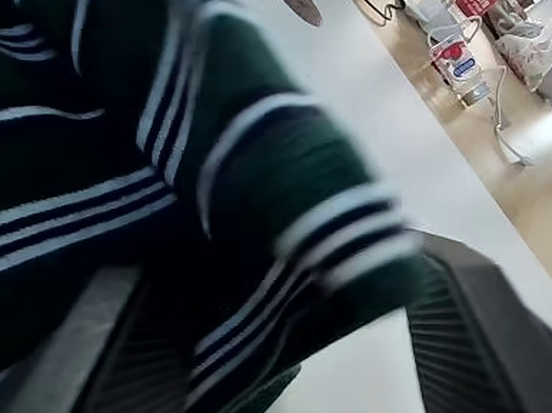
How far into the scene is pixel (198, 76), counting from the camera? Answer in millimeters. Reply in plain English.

Pixel (198, 76) appears at a camera distance of 82 millimeters.

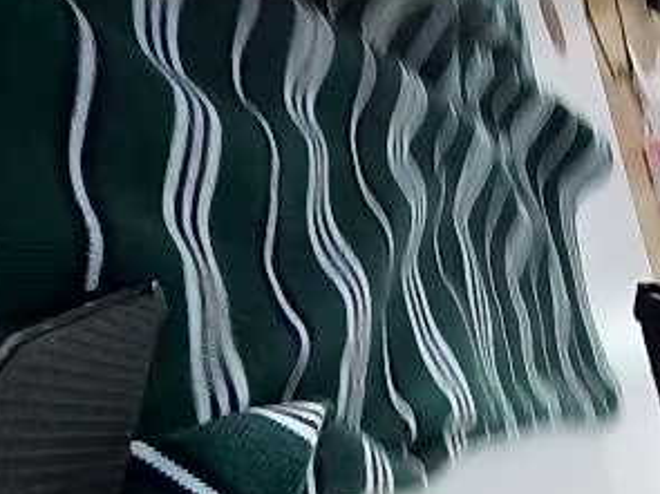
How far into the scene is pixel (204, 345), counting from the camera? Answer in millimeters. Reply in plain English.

Pixel (204, 345) appears at a camera distance of 121 millimeters.

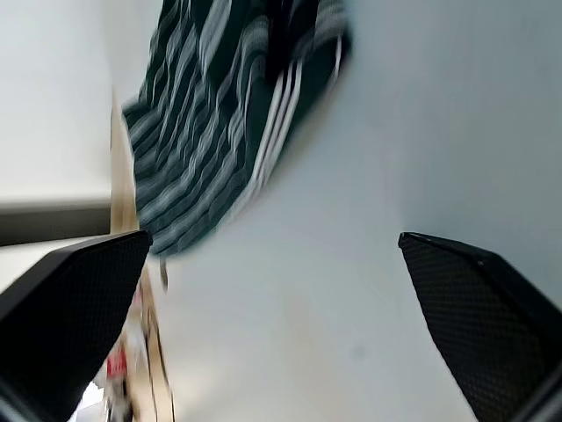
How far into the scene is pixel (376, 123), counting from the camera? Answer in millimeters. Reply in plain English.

Pixel (376, 123) appears at a camera distance of 113 millimeters.

